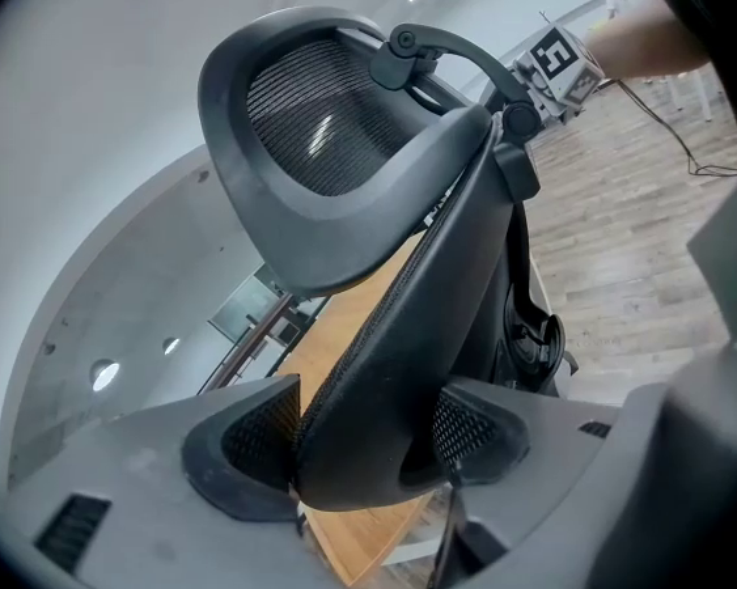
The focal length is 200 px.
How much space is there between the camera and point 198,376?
450.6 cm

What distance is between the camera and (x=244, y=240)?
4941 mm

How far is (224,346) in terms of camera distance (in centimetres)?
530.9

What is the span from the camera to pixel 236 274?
5344mm

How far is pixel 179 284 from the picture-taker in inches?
136.48

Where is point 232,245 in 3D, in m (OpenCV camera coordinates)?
(-3.724, -1.306, 4.607)

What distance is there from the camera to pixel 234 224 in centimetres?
429.5

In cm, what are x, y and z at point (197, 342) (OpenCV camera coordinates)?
(-523.5, 157.8, 482.7)

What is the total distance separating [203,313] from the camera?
15.734ft

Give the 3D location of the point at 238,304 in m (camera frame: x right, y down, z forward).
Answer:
(-4.232, 0.379, 5.738)

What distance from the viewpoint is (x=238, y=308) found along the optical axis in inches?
224.61

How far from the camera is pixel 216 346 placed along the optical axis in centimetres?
517.2
